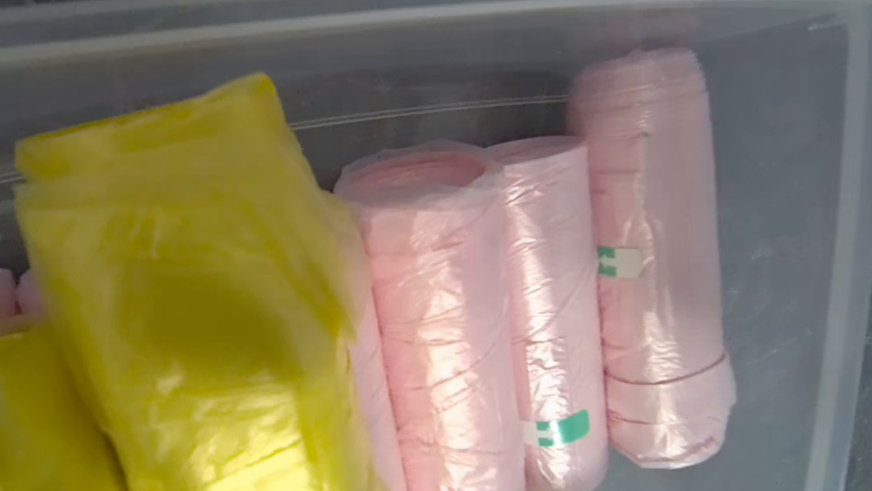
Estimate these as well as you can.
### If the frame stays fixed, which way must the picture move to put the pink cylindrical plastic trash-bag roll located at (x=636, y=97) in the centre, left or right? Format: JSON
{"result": "left"}

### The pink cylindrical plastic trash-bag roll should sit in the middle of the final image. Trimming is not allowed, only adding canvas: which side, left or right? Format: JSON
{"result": "right"}

